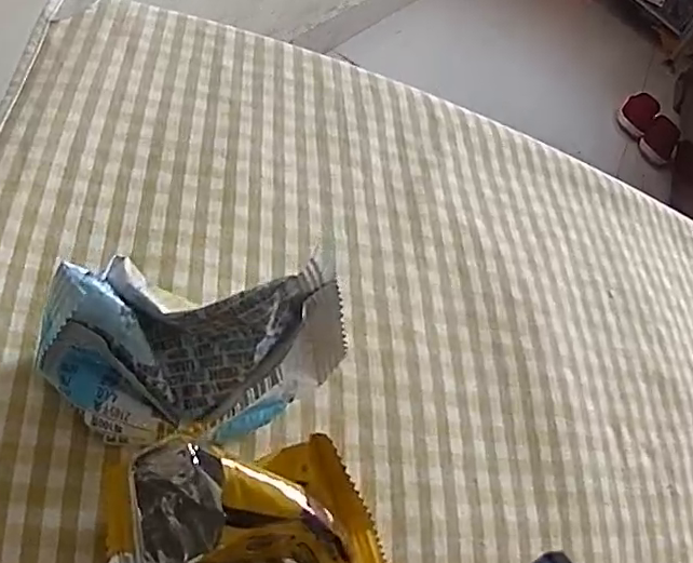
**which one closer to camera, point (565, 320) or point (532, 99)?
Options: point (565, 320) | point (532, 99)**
point (565, 320)

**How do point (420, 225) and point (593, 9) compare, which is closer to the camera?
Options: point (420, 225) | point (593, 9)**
point (420, 225)

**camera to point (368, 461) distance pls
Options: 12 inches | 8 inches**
8 inches

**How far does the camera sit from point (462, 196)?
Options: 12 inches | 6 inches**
12 inches

